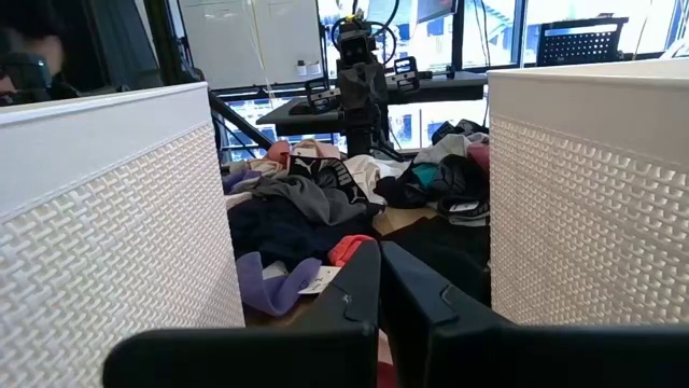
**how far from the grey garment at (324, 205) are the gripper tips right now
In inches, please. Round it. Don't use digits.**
fifteen inches

